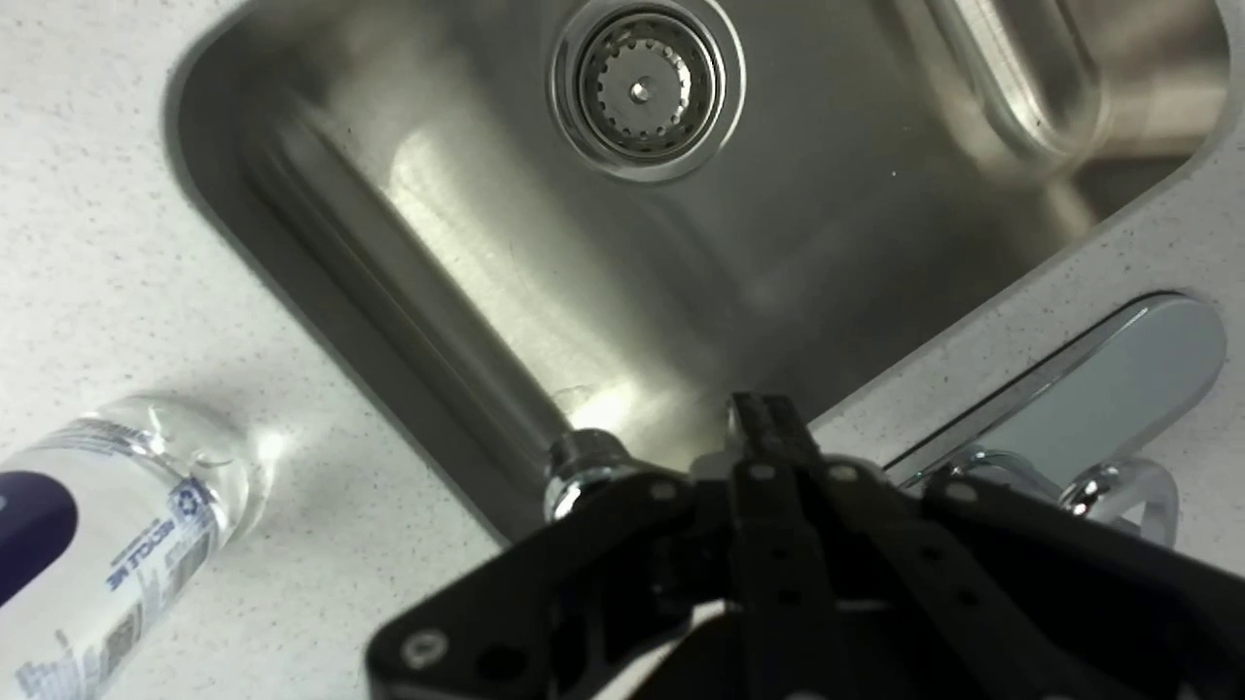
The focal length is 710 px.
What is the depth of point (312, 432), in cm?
29.4
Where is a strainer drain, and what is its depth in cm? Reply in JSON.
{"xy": [646, 84], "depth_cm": 43.5}
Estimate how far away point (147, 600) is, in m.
0.217
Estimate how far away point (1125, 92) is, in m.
0.381
